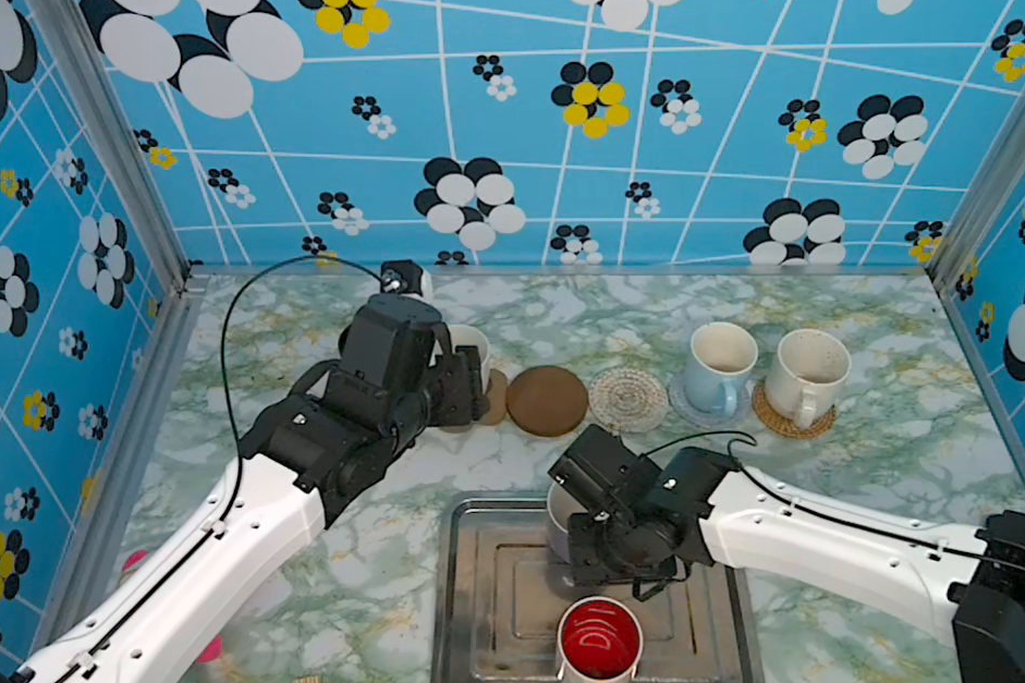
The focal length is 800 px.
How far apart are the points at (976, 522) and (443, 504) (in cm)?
64.3
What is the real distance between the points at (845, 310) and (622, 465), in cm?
66.1
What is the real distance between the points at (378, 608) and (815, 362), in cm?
62.2
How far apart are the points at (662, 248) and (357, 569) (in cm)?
67.0
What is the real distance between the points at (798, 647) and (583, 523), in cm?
30.2
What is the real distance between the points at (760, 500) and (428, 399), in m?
0.273
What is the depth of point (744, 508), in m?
0.574
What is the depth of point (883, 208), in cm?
117.9
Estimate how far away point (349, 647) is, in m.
0.877
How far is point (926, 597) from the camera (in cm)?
47.3
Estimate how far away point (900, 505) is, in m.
0.984
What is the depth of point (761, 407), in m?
1.063
